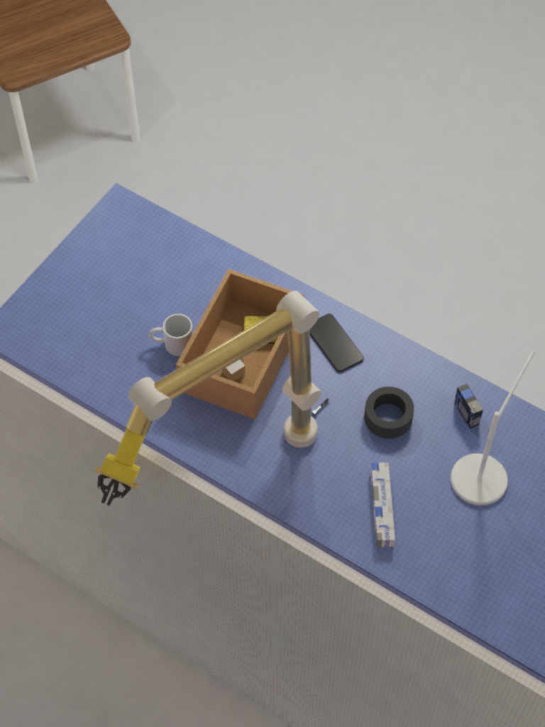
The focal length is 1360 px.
Which one is more distant from the lens: the mug near (174, 333) or the surface at (178, 94)?
Answer: The surface at (178, 94).
Which one is more distant from the lens: the surface at (303, 233) or the surface at (177, 315)?
Answer: The surface at (303, 233).
Estimate depth: the box near (382, 505).
Answer: 3.1 m.
How far back from the lens is the block near (235, 370)?
Answer: 3.3 m.
Is the surface at (242, 387) located more distant from the camera compared to the surface at (191, 693)? (yes/no)
Answer: No.
